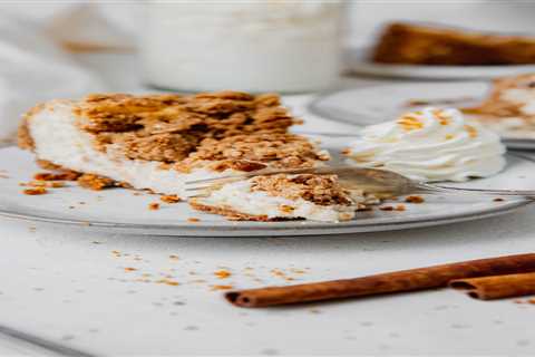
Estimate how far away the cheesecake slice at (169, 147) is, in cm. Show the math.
Endpoints: (19, 145), (328, 154)
Physical size ≈ 8.9 cm
Size in the image = √((328 - 19)² + (154 - 145)²) = 309 px
Focal length ≈ 1910 px
Distance = focal length · physical size / size in the image = 1910 · 8.9 / 309 = 55.0 cm
